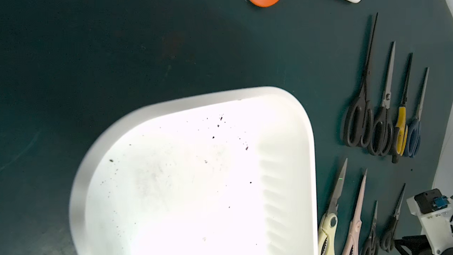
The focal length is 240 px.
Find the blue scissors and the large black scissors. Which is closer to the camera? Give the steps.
Blue scissors: pixel (416, 126), depth ~ 43.7 cm
Large black scissors: pixel (359, 114), depth ~ 31.6 cm
Compare the depths: 31.6 < 43.7
Closer: large black scissors
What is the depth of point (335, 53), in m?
0.283
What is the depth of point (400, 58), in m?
0.381
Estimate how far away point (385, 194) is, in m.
0.431
